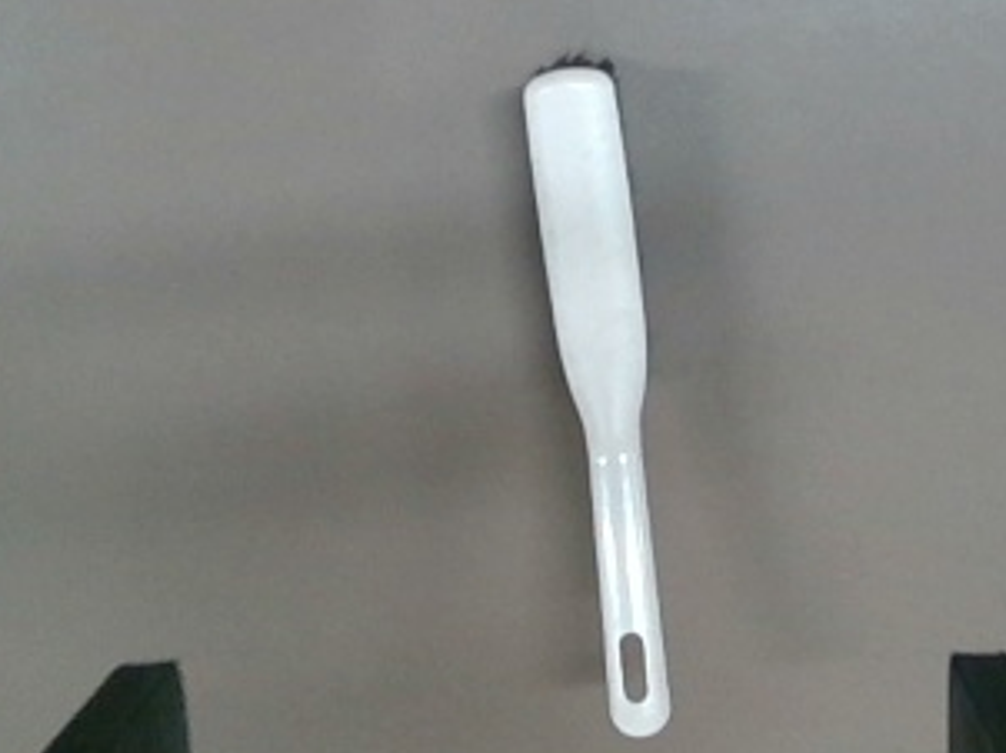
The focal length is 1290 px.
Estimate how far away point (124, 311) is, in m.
0.59
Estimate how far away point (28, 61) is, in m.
0.58
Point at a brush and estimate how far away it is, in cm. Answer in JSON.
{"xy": [574, 128], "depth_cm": 52.6}
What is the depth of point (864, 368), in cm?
59.0
